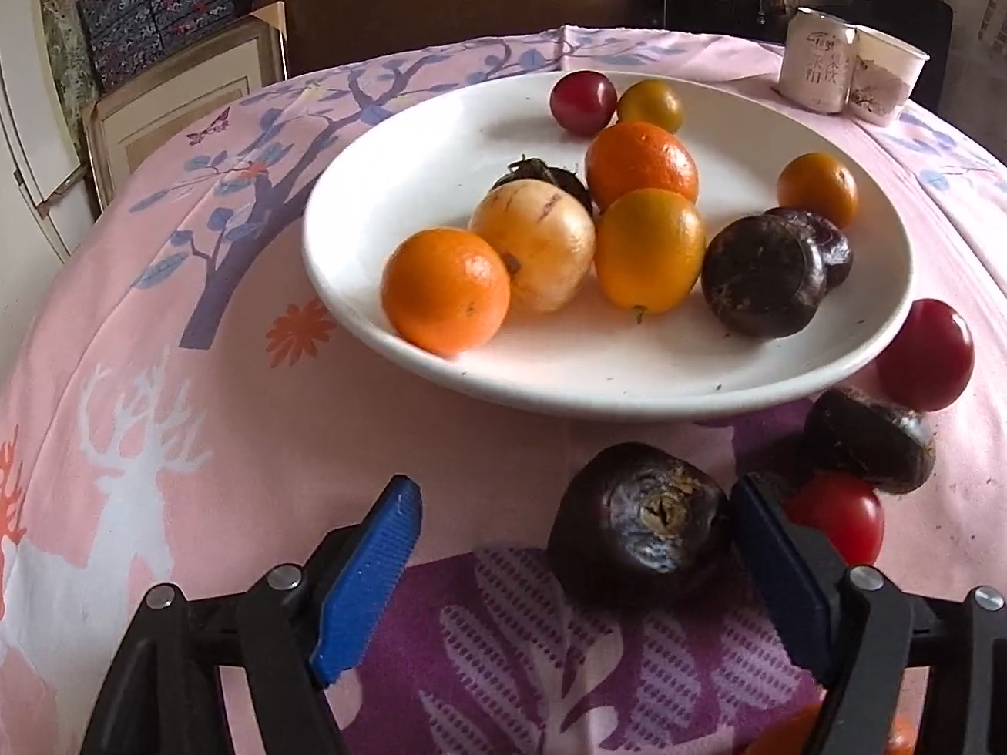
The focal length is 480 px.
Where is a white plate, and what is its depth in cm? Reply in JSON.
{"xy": [417, 172], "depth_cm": 21.3}
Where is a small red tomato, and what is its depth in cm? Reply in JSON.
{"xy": [585, 98], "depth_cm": 23.1}
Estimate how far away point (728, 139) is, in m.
0.244
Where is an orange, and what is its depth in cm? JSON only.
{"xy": [444, 283], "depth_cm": 11.5}
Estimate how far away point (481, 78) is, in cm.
34.5
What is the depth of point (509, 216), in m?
0.129
